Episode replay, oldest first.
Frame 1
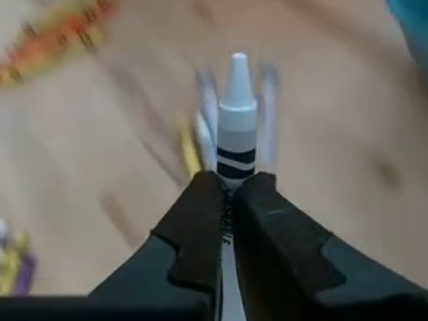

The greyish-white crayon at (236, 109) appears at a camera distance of 101mm.
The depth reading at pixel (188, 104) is 281mm.
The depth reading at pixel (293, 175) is 251mm.
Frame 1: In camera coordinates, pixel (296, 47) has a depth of 267mm.
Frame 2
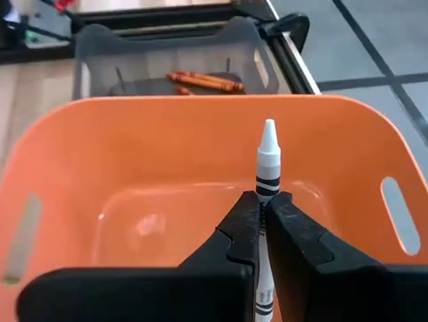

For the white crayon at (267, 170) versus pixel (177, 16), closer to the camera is the white crayon at (267, 170).
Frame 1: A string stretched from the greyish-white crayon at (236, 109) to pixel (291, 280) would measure 43mm.
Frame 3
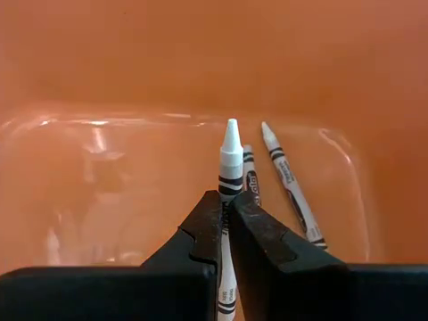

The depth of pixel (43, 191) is 165mm.
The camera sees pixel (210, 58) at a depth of 151mm.
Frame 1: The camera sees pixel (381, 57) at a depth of 249mm.
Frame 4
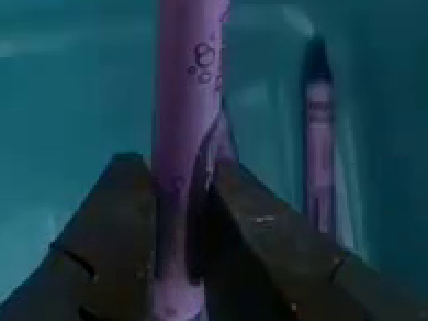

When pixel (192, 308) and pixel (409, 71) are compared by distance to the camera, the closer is pixel (192, 308).
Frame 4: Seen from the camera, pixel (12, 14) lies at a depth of 165mm.
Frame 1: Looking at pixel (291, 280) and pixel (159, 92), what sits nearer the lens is pixel (291, 280).
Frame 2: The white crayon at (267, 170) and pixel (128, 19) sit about 427mm from each other.
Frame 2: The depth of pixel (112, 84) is 378mm.
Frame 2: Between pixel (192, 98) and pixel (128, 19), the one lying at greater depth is pixel (128, 19).
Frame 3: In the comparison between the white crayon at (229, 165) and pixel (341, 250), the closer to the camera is the white crayon at (229, 165).
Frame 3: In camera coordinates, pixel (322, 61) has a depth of 154mm.
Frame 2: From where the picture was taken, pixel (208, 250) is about 65mm away.
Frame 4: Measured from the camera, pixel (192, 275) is 99mm away.
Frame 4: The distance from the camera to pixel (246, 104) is 220mm.
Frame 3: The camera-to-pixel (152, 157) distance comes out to 182mm.
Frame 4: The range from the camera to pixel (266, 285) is 75mm.
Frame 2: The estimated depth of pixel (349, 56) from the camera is 1704mm.
